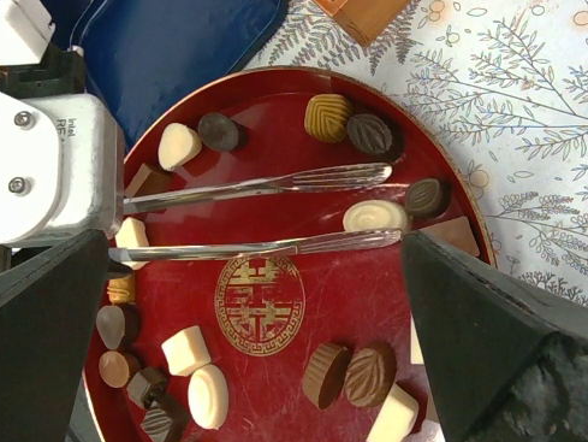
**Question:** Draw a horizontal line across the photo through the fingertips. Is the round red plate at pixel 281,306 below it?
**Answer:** Yes.

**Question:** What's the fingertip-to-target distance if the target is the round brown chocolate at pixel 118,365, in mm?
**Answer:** 271 mm.

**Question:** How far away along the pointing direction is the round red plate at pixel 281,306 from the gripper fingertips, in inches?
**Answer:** 2.7 in.

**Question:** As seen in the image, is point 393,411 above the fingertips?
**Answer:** No.

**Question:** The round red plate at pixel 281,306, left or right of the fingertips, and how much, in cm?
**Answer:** 1.7 cm to the right.

